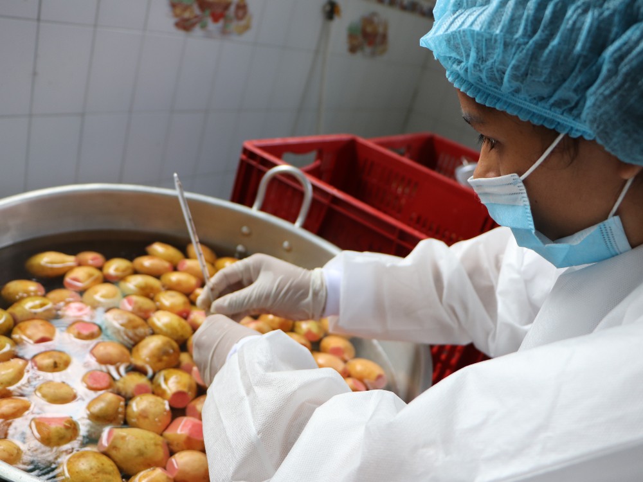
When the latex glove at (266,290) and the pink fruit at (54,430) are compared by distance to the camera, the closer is the pink fruit.
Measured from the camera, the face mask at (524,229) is 76.4 cm away.
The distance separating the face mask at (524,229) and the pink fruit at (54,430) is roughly 49.1 cm.
